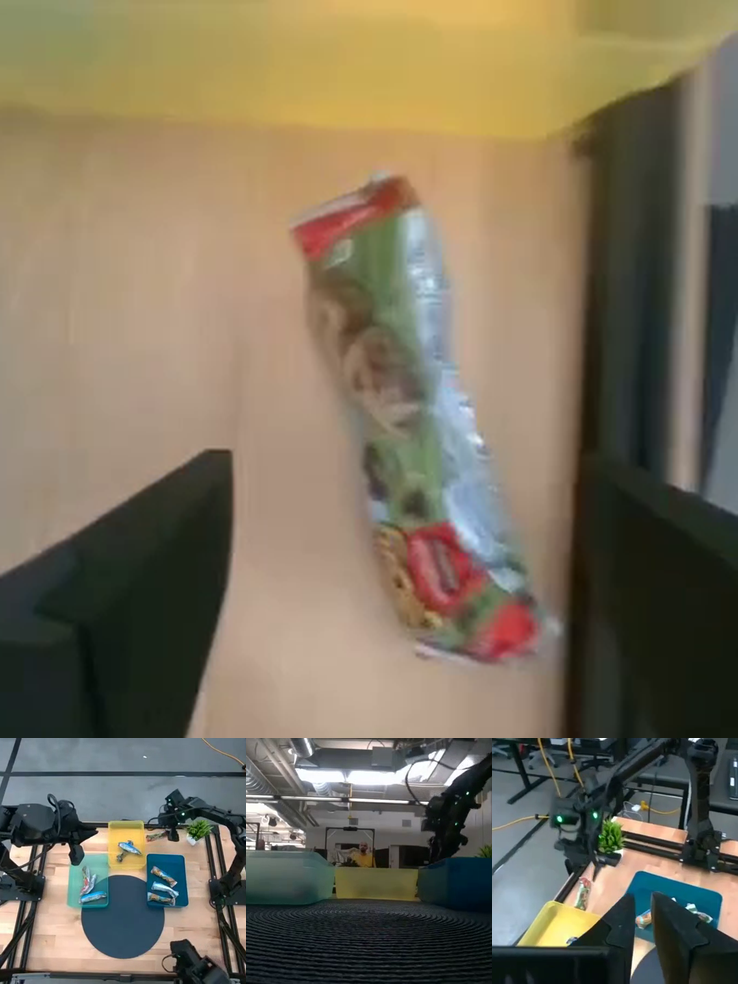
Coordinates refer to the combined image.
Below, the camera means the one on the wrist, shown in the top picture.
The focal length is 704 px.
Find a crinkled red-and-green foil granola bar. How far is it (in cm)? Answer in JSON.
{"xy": [412, 483], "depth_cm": 17.8}
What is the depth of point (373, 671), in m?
0.198
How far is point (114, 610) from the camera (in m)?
0.063
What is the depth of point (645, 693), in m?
0.085
